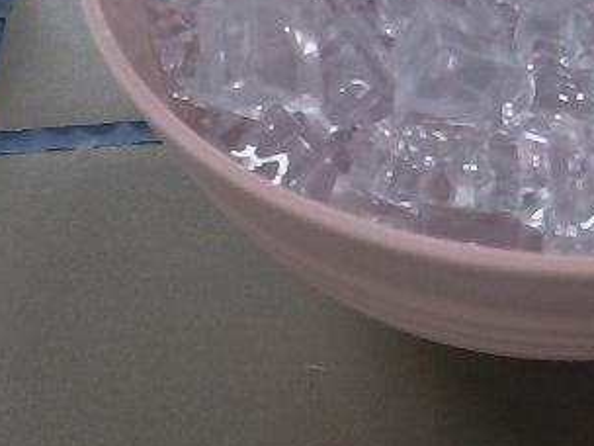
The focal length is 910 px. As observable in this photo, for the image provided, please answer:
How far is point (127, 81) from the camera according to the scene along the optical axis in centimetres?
15.9

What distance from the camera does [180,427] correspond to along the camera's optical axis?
8.91 inches

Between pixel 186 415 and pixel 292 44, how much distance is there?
0.318 ft

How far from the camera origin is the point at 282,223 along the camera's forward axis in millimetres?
147

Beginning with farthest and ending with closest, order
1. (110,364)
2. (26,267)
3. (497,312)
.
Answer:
(26,267) → (110,364) → (497,312)

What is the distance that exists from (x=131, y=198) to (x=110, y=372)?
2.24 inches

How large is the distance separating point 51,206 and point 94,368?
0.059 m

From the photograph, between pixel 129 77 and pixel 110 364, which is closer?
pixel 129 77

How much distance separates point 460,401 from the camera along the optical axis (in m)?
0.220

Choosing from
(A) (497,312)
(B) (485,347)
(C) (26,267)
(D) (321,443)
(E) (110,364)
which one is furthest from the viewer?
(C) (26,267)

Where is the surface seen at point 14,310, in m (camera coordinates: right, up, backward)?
(-0.079, -0.024, -0.254)

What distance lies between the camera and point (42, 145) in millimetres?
288

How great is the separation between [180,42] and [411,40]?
50mm

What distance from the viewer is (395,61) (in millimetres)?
198

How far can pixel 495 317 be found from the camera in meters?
0.146

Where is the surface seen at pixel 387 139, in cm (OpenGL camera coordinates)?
(1.9, 1.7, -18.7)

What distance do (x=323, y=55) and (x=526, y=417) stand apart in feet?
0.320

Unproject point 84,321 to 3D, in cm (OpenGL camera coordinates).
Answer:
(-5.8, -2.7, -24.8)

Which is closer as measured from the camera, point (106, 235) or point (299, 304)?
point (299, 304)

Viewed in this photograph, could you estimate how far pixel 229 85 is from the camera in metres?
0.187

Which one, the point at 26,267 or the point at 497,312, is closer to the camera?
the point at 497,312

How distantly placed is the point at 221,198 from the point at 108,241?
0.111m

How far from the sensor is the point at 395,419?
219mm
